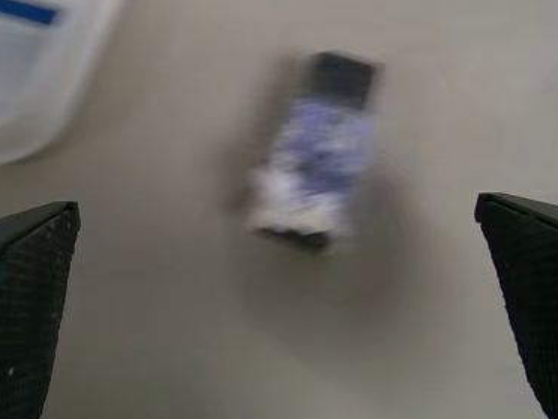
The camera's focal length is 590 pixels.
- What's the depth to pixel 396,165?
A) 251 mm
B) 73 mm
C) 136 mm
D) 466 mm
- C)
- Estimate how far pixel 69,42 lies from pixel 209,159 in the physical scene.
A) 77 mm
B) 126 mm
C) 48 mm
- C)
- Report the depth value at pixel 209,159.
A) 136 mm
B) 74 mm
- A)
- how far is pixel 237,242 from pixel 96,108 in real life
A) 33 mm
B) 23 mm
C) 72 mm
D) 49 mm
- D)
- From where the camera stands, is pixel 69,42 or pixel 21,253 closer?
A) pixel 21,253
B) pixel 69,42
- A)
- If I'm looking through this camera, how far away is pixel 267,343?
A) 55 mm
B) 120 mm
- B)
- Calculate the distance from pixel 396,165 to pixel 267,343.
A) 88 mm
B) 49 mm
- B)
